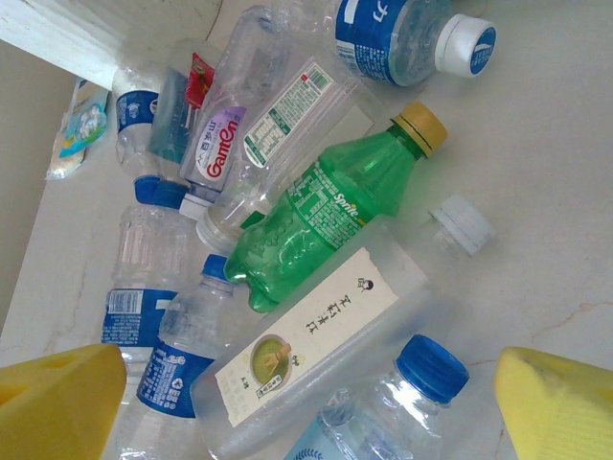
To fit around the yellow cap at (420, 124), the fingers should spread 1.7 cm.
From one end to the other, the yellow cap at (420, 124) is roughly 2.8 cm.
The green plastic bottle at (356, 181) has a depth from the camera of 21.0 cm.
